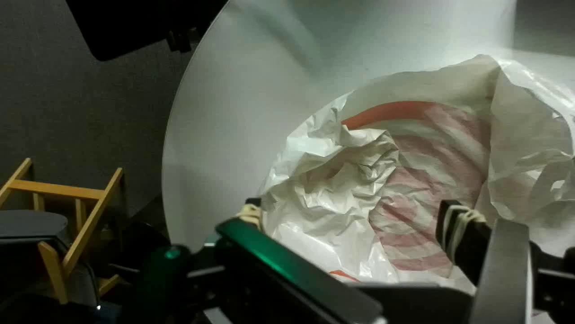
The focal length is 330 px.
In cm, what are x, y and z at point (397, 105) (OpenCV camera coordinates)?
(12.9, -7.0, 39.2)

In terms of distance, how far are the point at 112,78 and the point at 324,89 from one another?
6.752 feet

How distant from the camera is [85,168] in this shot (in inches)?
97.29

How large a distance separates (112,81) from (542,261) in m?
2.359

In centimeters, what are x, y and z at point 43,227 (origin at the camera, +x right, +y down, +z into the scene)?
(-142.4, 36.9, 191.0)

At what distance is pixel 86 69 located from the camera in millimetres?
2088

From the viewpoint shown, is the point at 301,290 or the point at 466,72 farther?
the point at 466,72

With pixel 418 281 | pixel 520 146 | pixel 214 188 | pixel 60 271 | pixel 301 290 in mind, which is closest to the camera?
pixel 301 290

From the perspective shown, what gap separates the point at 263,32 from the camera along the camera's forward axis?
403 millimetres

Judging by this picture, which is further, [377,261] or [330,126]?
[377,261]

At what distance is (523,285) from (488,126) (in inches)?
13.57

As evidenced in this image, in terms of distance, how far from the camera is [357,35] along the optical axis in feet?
1.225

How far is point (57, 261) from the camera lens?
6.006ft

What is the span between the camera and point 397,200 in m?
0.441

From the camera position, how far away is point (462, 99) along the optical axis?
1.212 feet

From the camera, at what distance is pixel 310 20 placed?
1.255 feet

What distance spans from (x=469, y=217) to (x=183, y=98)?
41.9cm
